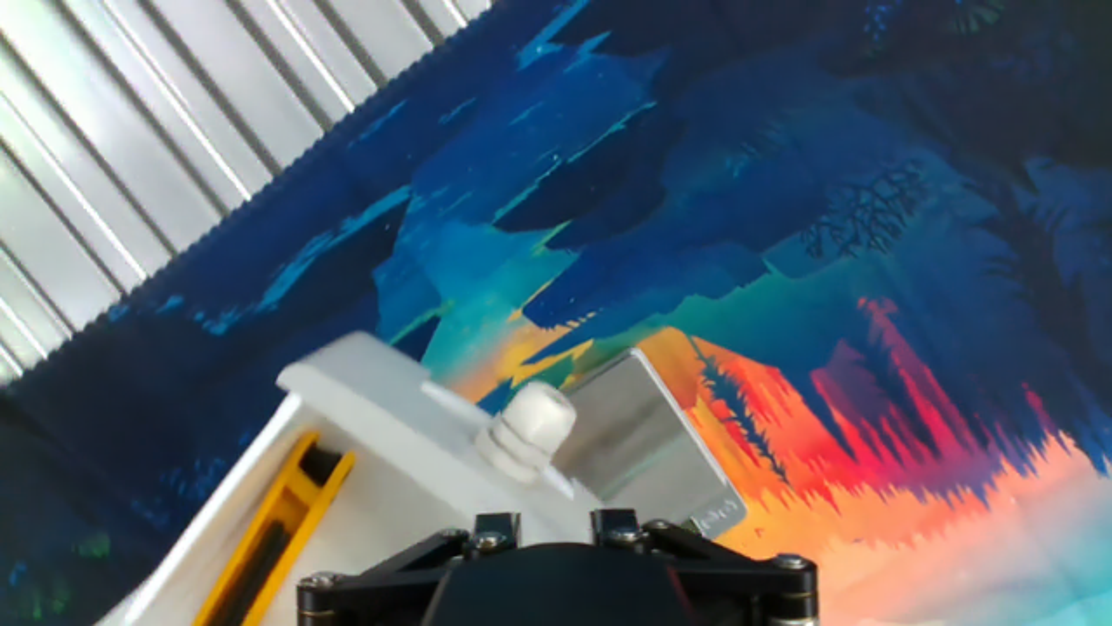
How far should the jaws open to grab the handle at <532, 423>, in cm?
2.3 cm wide.
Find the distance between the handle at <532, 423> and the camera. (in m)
I'd say 0.282 m.
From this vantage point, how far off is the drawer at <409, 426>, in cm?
Its depth is about 26.6 cm.
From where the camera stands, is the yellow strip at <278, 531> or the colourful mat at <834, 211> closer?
It's the yellow strip.
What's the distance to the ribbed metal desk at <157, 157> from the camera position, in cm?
42.3 cm.
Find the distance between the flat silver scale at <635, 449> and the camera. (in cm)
Approximately 43.2 cm.
